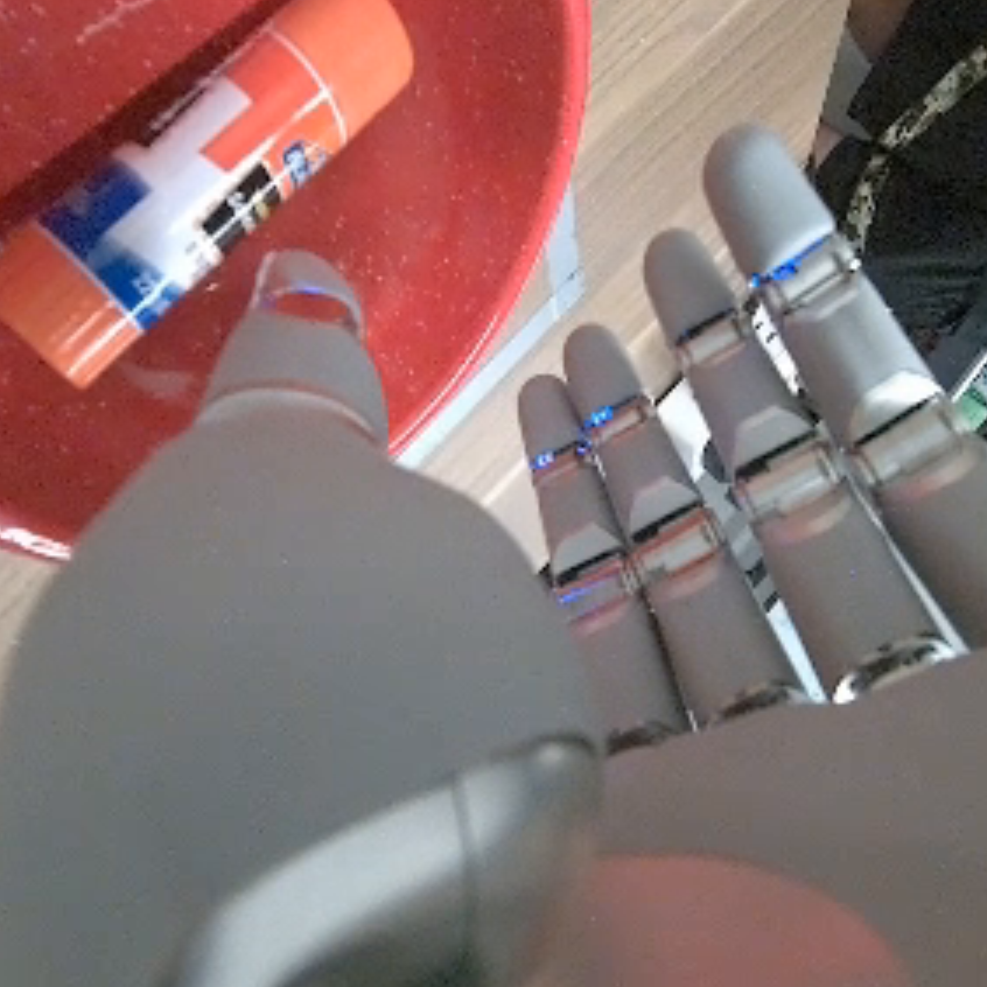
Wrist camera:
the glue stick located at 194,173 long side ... 104 millimeters
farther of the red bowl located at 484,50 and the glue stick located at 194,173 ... the red bowl
